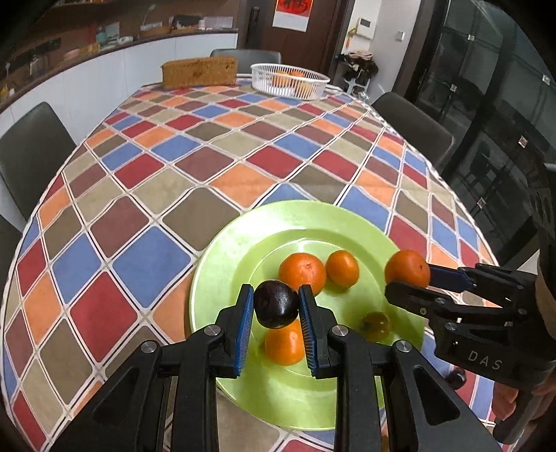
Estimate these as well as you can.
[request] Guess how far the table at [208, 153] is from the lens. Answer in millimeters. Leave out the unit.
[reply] 303
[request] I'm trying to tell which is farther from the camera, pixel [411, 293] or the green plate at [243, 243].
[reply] green plate at [243, 243]
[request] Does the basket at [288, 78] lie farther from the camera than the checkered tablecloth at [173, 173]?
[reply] Yes
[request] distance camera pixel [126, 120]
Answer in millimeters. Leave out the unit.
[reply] 370
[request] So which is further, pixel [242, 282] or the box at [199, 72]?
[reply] box at [199, 72]
